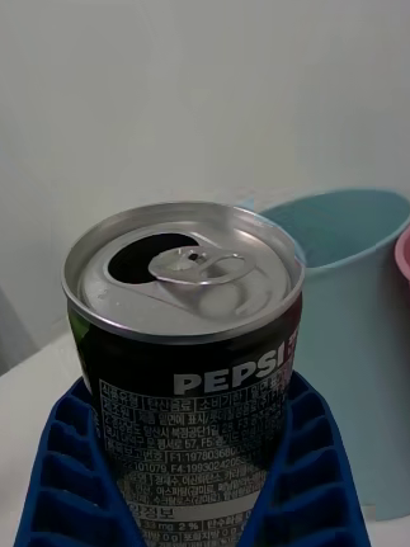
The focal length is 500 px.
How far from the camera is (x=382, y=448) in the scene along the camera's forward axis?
1.229 feet

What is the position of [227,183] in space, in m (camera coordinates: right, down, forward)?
(0.025, -0.102, 0.556)

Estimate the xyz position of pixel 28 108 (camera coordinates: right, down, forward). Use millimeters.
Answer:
(-294, -275, 802)

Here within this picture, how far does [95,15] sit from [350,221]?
1.279ft

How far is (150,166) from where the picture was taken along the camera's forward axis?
2.111 feet

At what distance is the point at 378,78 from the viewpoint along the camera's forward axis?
0.377 m

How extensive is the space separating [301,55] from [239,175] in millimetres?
155

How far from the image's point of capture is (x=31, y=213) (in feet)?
3.344

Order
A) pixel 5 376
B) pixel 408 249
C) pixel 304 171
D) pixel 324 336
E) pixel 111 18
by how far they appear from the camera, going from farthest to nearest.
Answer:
pixel 5 376, pixel 111 18, pixel 304 171, pixel 324 336, pixel 408 249

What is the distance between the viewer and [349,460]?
38.3 centimetres

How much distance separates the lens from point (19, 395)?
770mm

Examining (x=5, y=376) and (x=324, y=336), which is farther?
(x=5, y=376)

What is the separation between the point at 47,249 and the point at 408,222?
861 mm

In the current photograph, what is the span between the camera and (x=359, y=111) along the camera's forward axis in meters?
0.402

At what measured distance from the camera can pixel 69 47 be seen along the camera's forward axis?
63.7 centimetres

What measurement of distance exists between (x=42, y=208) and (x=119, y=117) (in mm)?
393

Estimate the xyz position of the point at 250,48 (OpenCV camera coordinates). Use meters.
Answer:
(0.042, -0.206, 0.443)

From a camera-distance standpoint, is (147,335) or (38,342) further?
(38,342)

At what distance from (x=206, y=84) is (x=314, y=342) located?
29.8 centimetres

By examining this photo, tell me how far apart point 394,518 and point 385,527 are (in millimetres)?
10

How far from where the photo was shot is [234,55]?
45.9 centimetres

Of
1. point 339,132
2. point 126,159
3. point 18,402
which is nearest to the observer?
point 339,132

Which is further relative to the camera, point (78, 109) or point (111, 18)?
point (78, 109)
